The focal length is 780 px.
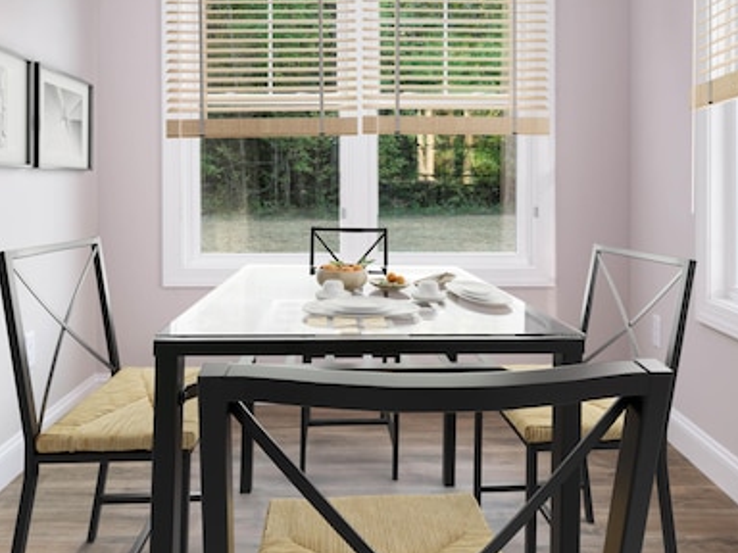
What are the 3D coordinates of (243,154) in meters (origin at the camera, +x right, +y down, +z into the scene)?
(-0.61, -0.59, 3.74)

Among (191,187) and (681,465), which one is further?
(191,187)

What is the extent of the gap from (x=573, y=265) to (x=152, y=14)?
229cm

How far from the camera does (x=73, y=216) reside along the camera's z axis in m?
3.30

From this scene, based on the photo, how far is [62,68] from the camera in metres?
3.14

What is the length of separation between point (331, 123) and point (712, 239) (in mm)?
1726

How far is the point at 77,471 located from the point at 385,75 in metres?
2.13

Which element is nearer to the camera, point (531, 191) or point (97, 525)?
point (97, 525)

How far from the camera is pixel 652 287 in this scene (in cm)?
334

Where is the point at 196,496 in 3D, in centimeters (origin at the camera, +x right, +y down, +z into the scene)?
(-51, 65, 235)

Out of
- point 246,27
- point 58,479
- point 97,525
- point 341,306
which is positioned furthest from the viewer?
point 246,27

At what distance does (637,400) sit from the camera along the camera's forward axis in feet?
2.79

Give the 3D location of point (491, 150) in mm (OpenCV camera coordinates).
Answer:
(589, -610, 3743)

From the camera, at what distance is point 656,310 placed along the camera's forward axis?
3.31m

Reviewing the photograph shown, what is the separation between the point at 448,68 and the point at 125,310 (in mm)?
1892

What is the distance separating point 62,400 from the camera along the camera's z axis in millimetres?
3216

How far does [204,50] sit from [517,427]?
2456 mm

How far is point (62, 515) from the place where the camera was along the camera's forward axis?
97.2 inches

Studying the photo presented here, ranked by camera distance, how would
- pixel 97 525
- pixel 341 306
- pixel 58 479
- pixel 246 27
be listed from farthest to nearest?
pixel 246 27
pixel 58 479
pixel 97 525
pixel 341 306

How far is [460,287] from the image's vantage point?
2.18 m

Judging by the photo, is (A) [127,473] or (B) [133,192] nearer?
(A) [127,473]

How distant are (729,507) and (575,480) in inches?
65.1

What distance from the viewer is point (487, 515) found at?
2449mm
